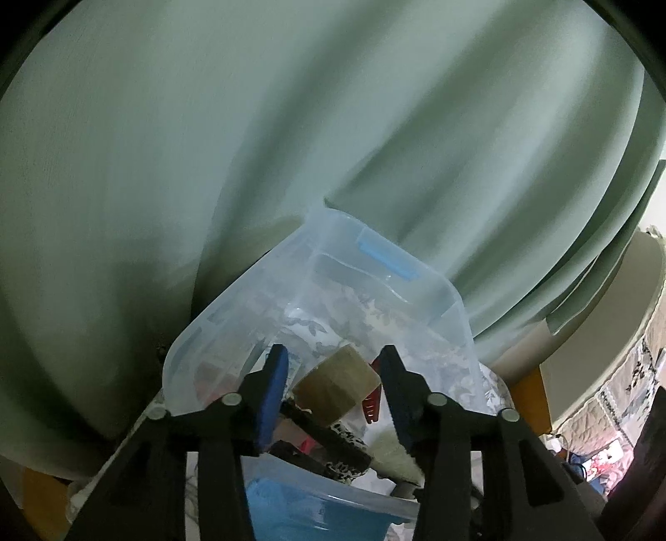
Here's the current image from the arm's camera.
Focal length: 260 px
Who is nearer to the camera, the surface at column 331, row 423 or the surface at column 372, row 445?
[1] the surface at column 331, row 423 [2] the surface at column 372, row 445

[1]

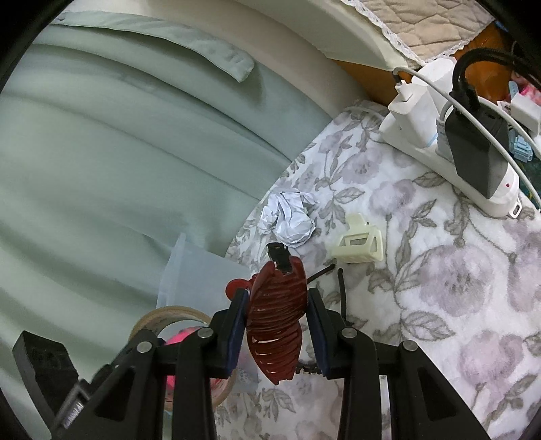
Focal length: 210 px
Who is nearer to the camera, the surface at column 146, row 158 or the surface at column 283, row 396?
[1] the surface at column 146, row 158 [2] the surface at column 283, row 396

[2]

